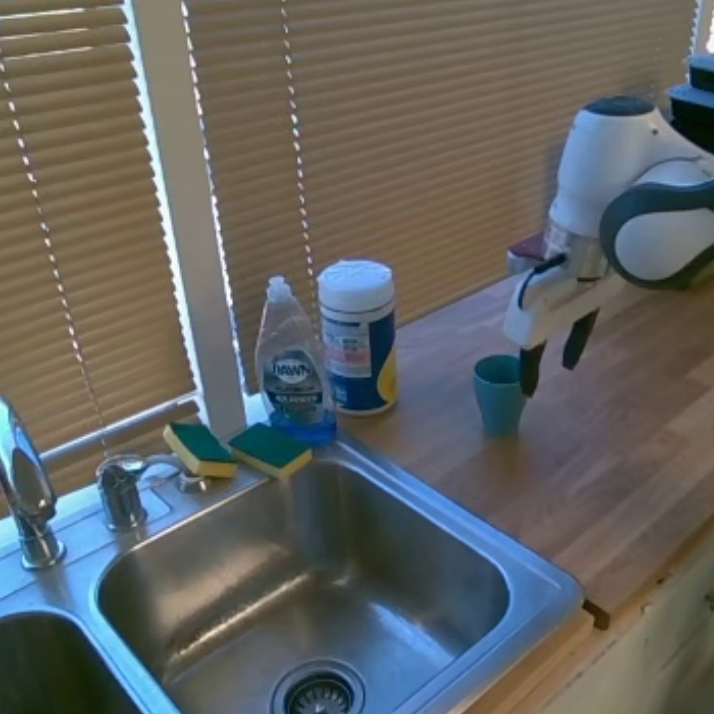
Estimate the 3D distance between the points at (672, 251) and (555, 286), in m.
0.17
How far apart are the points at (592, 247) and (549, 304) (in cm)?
7.5
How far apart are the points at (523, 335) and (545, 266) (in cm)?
7.8
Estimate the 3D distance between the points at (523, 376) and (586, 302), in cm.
11.4
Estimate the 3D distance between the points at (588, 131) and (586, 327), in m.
0.27
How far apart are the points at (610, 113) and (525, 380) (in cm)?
32.8
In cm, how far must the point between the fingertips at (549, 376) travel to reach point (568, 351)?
4.3
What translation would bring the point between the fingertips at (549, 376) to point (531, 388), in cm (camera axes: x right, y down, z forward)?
-2.8, 1.4, -4.0
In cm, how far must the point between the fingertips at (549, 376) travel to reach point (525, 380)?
5.3
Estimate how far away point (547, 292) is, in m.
0.86
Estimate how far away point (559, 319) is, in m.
0.92
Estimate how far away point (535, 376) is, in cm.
96.5
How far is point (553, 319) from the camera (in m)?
0.91
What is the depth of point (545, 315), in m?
0.89
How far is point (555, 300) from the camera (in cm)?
89.3
